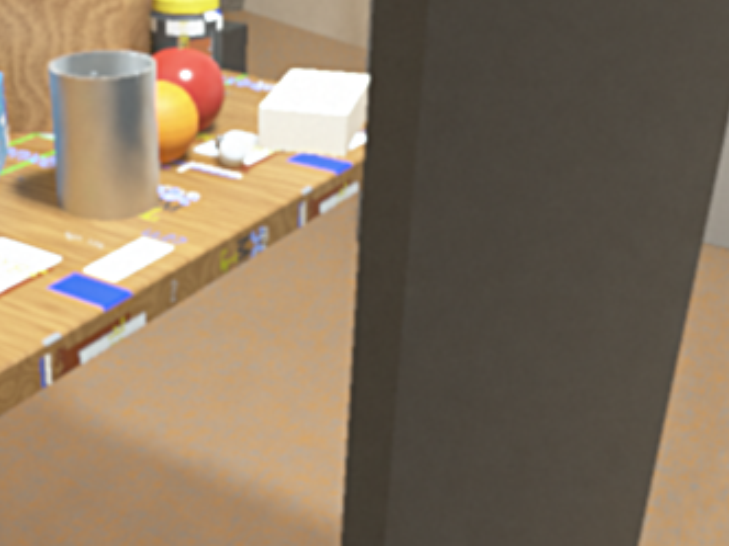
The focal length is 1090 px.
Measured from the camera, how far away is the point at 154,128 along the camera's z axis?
0.758 meters

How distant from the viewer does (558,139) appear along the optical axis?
512 millimetres

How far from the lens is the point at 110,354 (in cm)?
228.2

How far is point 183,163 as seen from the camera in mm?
868

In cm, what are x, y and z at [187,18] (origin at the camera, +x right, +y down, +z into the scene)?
(-15.6, -22.5, 94.5)

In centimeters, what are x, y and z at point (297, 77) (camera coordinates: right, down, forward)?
(-6.1, -17.5, 97.1)

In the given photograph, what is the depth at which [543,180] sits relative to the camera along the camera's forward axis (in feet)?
1.666

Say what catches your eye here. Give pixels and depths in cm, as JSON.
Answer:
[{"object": "mug", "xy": [106, 134], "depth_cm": 72.8}, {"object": "box", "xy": [312, 112], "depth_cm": 88.6}]

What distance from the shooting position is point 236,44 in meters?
2.861

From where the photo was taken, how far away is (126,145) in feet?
2.420

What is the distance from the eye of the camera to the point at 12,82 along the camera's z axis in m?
0.895
